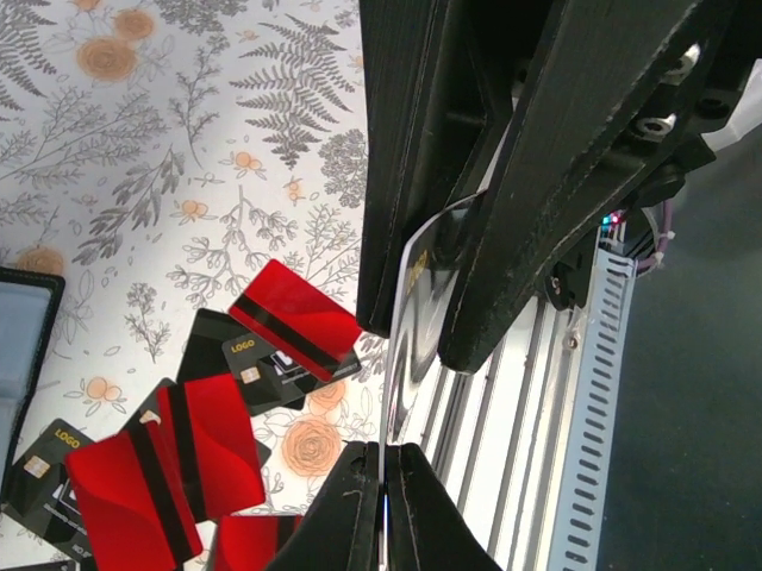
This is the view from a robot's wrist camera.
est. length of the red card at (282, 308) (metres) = 0.086
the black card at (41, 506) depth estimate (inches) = 11.4
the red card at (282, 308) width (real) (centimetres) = 5.1
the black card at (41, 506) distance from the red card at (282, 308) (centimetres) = 18.3
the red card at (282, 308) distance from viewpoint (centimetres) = 36.9
